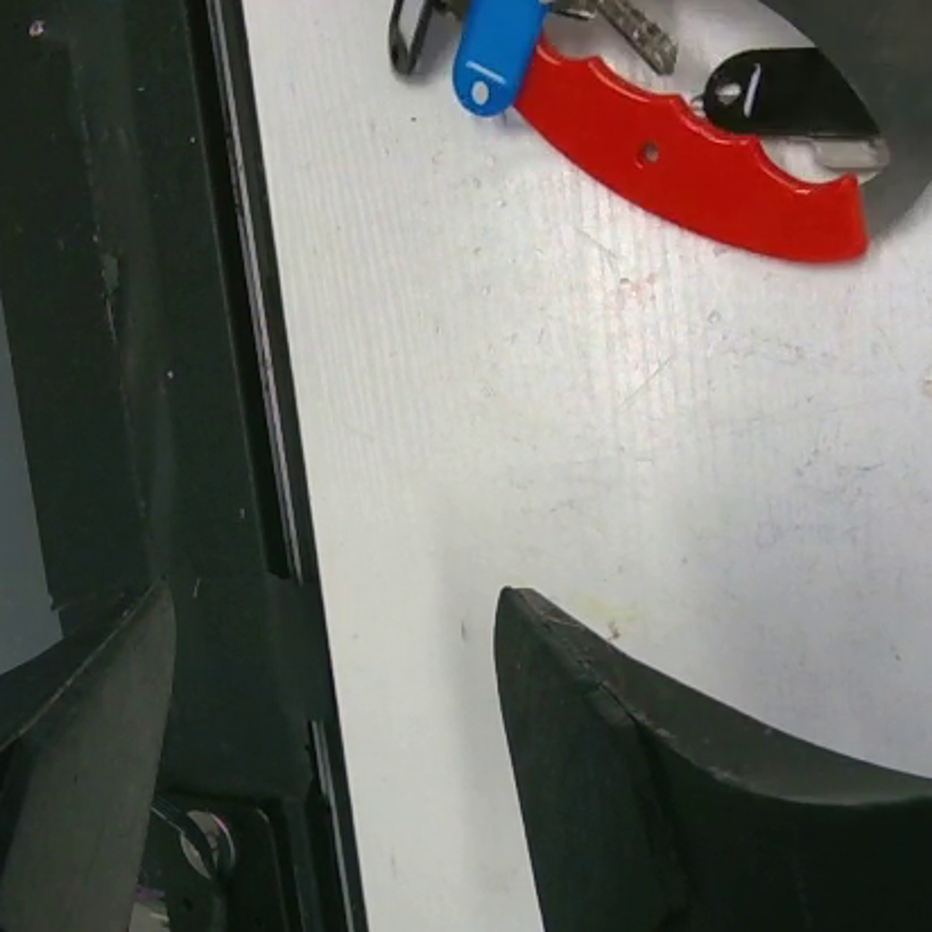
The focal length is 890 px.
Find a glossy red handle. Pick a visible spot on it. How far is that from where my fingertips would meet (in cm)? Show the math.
Where the fingertips would meet: at (330, 607), depth ≈ 14.9 cm
Glossy red handle: at (706, 179), depth ≈ 22.9 cm
Forward = object depth - fingertip depth = 22.9 - 14.9 = 8.0 cm
Right of the fingertips ≈ 9.6 cm
Down from the fingertips ≈ -10.0 cm
Distance = √(forward² + right² + down²) = √(8.0² + 9.6² + (-10.0)²) = 16.0 cm
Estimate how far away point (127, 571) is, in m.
0.383
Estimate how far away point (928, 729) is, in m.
0.224
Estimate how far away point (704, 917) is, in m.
0.065
